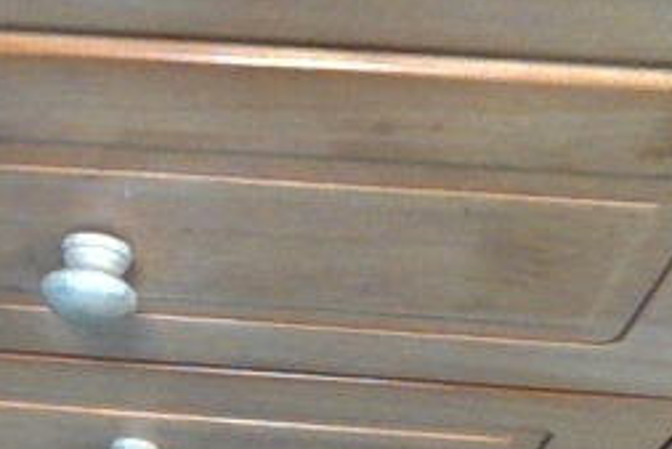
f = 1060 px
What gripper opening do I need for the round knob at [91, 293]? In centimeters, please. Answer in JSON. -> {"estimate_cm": 1.8}
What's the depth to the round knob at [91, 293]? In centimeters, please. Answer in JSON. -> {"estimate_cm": 25.6}
